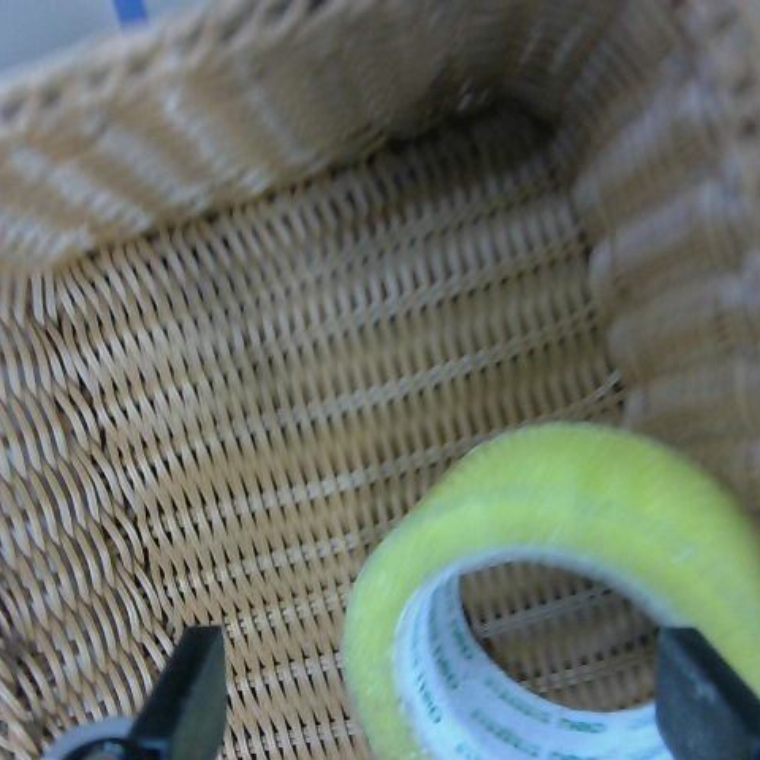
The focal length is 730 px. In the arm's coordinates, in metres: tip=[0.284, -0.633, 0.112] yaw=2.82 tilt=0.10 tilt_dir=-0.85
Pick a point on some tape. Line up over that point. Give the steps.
Tape: at (599, 502)
Spot straight below the gripper: (439, 587)
Error right in the image ≈ 0.040 m
Error up in the image ≈ 0.025 m
Image right, in the arm's axes = (cos(yaw), sin(yaw)) = (cos(2.82), sin(2.82)) = (-0.949, 0.316)
Image up, in the arm's axes = (-sin(yaw), cos(yaw)) = (-0.316, -0.949)
Move = error right · image right + error up · image up = 0.040 · (-0.949, 0.316) + 0.025 · (-0.316, -0.949) = (-0.046, -0.011) m
Goal = tip + move = (0.284, -0.633) + (-0.046, -0.011) = (0.238, -0.644) m
Length of the move = √((-0.046)² + (-0.011)²) = 0.047 m
Already lined up (within 0.02 m)? 0.047 ≥ 0.02, so no
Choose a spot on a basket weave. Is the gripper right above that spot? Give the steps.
Basket weave: at (214, 276)
Spot straight below the gripper: (439, 587)
Error right in the image ≈ -0.076 m
Error up in the image ≈ 0.089 m
Image right, in the arm's axes = (cos(yaw), sin(yaw)) = (cos(2.82), sin(2.82)) = (-0.949, 0.316)
Image up, in the arm's axes = (-sin(yaw), cos(yaw)) = (-0.316, -0.949)
Move = error right · image right + error up · image up = -0.076 · (-0.949, 0.316) + 0.089 · (-0.316, -0.949) = (0.044, -0.108) m
Goal = tip + move = (0.284, -0.633) + (0.044, -0.108) = (0.328, -0.741) m
Length of the move = √(0.044² + (-0.108)²) = 0.117 m
Lined up (within 0.02 m)? 0.117 ≥ 0.02, so no
